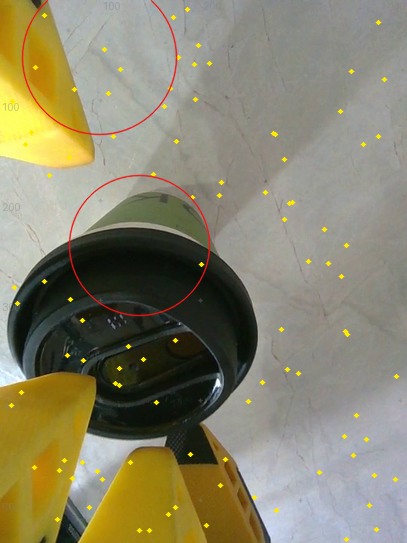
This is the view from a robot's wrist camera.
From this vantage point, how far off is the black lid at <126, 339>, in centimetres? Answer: 10.5
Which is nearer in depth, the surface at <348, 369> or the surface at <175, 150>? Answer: surface at <175, 150>
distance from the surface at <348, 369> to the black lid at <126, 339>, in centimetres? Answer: 24.5
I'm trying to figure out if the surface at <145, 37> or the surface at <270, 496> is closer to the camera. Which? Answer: surface at <145, 37>
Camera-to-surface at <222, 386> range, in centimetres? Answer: 11.1
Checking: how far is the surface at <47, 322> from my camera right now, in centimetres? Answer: 10.1
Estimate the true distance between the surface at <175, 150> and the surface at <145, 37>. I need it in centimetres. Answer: 5.9
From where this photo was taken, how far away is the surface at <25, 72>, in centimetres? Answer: 5.9
